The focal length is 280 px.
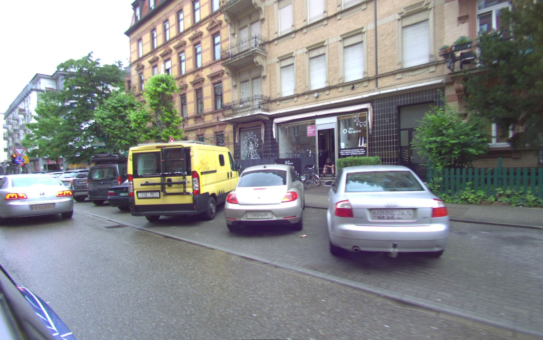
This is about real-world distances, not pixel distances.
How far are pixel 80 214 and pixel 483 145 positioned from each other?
45.1ft

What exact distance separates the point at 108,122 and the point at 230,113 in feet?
34.7

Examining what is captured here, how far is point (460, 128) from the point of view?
9393 millimetres

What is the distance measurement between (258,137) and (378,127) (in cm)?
1025

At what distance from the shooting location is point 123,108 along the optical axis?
78.1 feet

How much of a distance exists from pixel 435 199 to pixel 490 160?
30.7ft

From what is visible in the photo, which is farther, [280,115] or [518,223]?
[280,115]

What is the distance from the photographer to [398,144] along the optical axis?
41.9ft

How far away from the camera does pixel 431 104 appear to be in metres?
12.1

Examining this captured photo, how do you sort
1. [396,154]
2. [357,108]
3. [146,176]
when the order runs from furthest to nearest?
1. [357,108]
2. [396,154]
3. [146,176]

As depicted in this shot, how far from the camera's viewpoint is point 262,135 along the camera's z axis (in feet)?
59.0

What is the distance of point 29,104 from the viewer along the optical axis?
49452 millimetres

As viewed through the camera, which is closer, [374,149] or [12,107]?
[374,149]

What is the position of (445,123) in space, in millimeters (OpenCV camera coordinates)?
(5763, -1418, 9110)

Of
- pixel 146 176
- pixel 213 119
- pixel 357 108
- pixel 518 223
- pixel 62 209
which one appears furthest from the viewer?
pixel 213 119

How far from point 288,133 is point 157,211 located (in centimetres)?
1210

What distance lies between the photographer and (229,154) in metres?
10.3

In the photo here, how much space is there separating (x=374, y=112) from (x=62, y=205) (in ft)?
42.0

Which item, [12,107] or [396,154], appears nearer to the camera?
[396,154]

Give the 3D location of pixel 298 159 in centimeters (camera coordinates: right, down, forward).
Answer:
(159, -44, 1436)

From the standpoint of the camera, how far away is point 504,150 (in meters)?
10.3

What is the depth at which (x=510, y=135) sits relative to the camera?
8.87m

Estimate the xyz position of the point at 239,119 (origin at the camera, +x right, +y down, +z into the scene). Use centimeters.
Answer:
(-183, -312, 1839)
